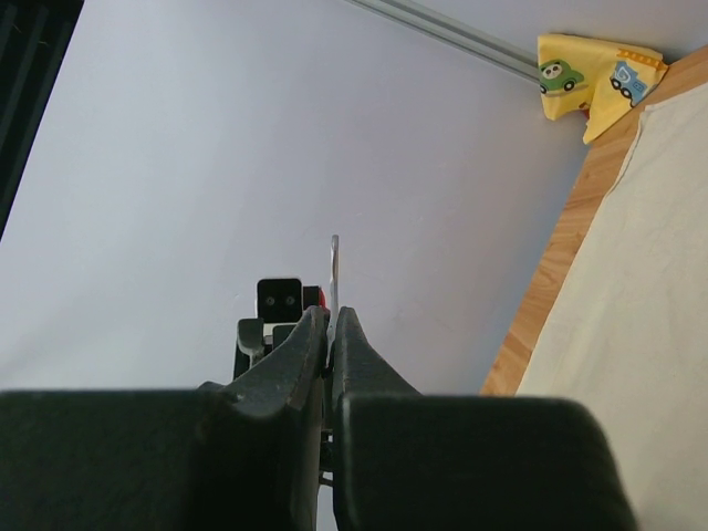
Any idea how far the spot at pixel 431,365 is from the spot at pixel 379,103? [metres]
~0.498 m
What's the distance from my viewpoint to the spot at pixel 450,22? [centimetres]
About 75.2 cm from the camera.
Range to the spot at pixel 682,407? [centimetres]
Maybe 34.8 cm.
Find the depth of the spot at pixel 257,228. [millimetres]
Estimated at 801 mm.
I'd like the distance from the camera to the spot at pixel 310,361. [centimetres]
9.5 cm or so.
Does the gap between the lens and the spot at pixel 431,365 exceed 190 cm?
Nope
